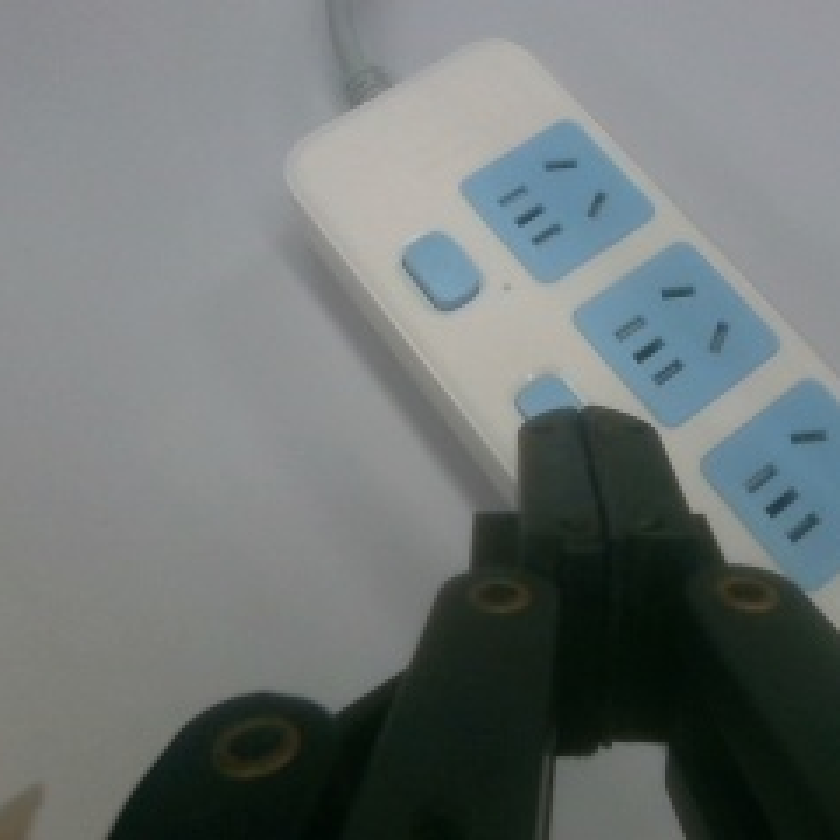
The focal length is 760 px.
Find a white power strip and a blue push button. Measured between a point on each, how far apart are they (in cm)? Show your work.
White power strip: at (544, 288), depth ≈ 17.0 cm
Blue push button: at (439, 267), depth ≈ 16.9 cm
Gap in the image plane ≈ 2.4 cm
Depth gap = 17.0 − 16.9 = 0.1 cm
Total distance = √(gap in the image plane² + depth gap²) = √(2.4² + 0.1²) = 2.4 cm
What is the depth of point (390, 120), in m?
0.18
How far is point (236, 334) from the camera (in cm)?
19.5
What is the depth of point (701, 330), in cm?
16.8
